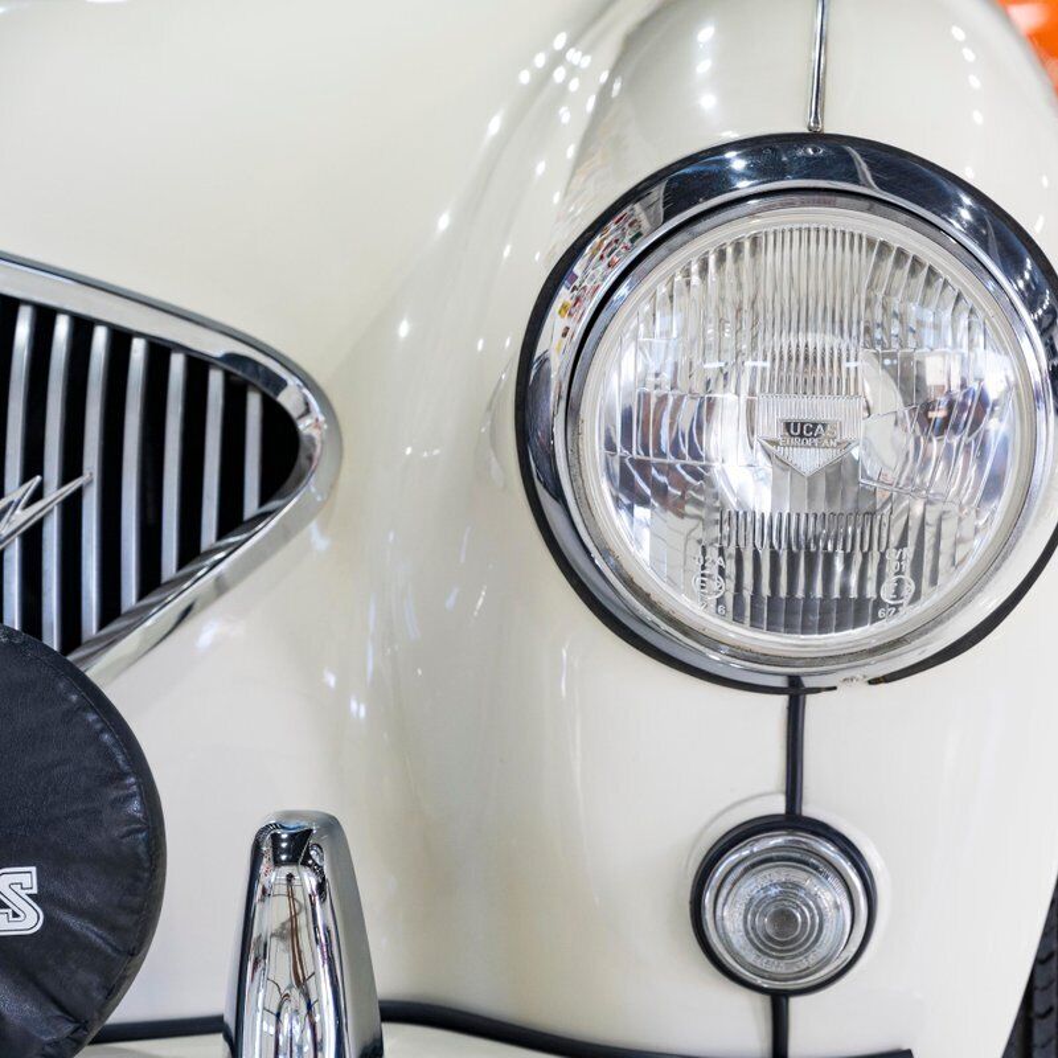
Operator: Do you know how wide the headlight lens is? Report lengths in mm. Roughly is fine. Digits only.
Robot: 170
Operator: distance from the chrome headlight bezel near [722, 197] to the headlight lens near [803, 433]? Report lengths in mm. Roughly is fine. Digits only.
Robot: 87
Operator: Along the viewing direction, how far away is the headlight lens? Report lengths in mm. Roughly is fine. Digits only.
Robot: 855
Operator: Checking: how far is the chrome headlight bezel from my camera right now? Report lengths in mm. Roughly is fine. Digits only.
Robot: 845
